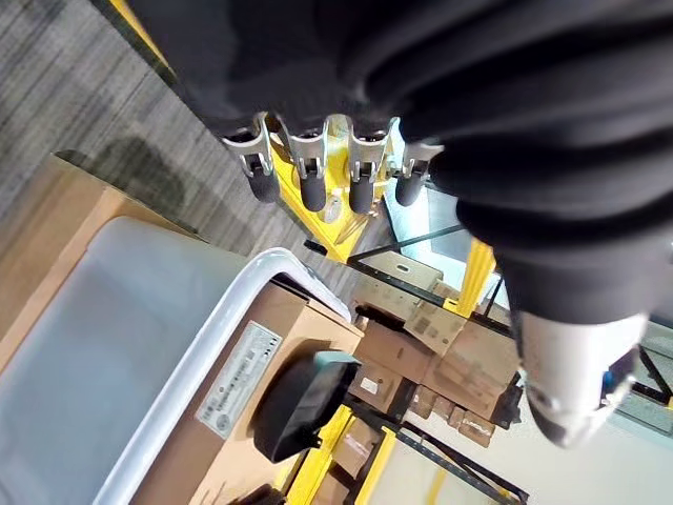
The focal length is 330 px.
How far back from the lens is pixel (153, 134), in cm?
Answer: 66.5
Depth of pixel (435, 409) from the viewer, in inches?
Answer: 81.0
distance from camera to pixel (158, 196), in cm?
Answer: 72.5
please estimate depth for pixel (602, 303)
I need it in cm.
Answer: 6.3
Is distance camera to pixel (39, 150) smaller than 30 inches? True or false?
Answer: True.
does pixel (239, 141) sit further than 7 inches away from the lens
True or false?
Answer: False.
